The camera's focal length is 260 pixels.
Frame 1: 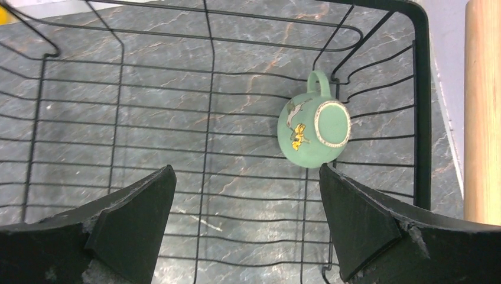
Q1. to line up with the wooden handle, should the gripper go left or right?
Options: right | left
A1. right

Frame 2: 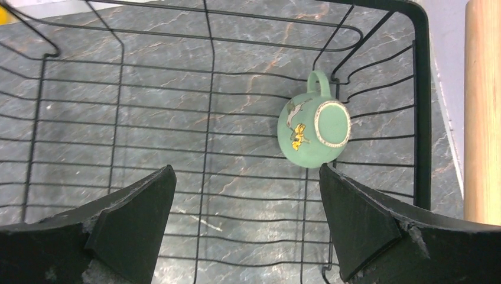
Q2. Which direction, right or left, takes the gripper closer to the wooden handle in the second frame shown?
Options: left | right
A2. right

